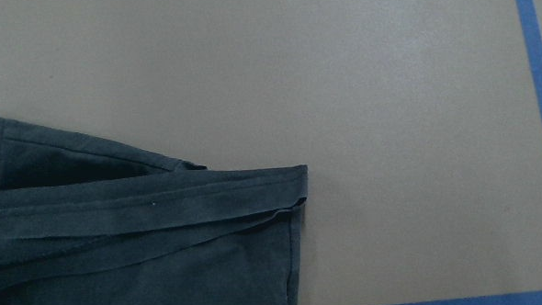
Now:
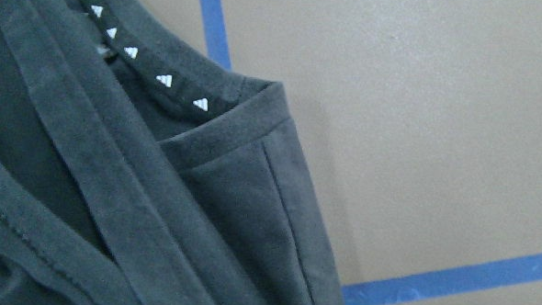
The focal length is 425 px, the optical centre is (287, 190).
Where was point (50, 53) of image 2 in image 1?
out of view
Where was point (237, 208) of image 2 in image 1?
out of view
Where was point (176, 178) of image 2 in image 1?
out of view
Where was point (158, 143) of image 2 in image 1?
out of view
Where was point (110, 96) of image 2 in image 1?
out of view
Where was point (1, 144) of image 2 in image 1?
out of view
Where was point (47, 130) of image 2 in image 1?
out of view
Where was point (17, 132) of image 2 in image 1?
out of view
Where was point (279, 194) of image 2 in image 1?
out of view
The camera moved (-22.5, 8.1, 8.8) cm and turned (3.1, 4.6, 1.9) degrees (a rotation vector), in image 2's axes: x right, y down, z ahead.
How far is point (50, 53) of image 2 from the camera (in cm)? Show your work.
In image 1: out of view, so can't triangulate
Depth by eye ≈ 18.1 cm
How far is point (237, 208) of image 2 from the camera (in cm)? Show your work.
In image 1: out of view, so can't triangulate
Depth by eye ≈ 16.4 cm
